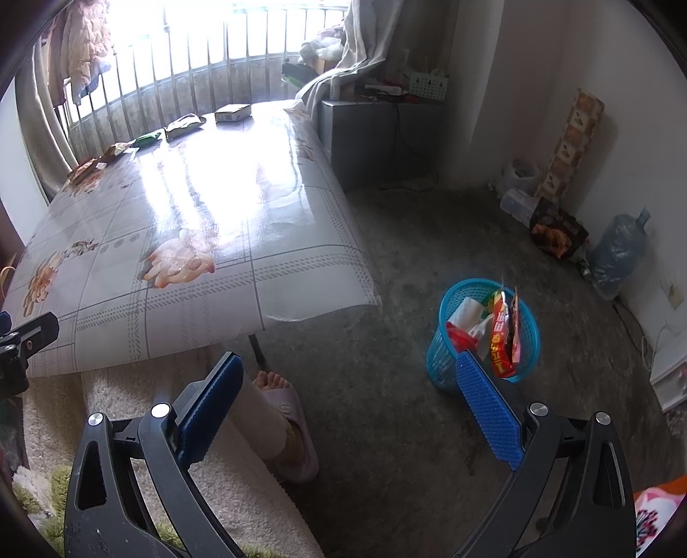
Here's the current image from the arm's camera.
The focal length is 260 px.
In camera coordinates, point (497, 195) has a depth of 1226 mm.
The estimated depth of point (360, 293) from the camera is 170 mm.
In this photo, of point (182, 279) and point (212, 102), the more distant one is point (212, 102).
